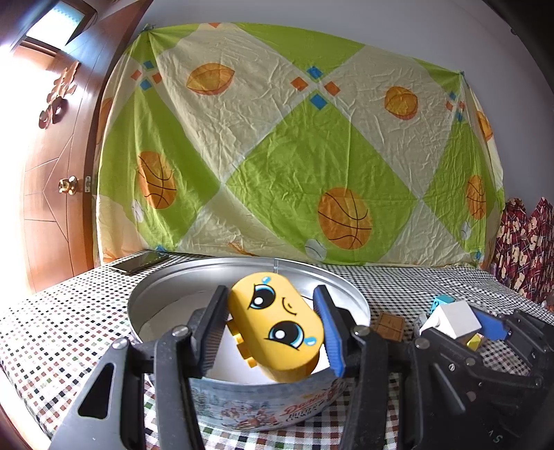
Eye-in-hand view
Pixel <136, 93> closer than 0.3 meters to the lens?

no

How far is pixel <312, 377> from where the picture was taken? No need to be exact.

It's about 0.11 meters away.

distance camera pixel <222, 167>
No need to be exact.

Estimated at 0.51 meters.

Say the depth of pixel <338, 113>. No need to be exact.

The depth is 0.46 meters.

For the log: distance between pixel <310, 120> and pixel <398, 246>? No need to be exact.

I'd say 0.42 meters.

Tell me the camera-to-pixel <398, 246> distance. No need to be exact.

It's about 0.53 meters away.

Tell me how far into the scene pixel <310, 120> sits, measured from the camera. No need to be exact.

I'd estimate 0.47 meters.

